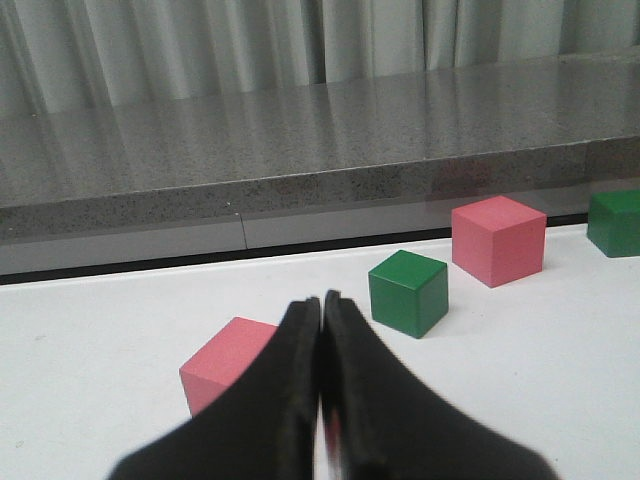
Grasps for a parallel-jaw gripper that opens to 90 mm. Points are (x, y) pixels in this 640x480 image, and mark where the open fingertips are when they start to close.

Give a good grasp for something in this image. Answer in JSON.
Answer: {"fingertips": [[359, 304], [454, 285]]}

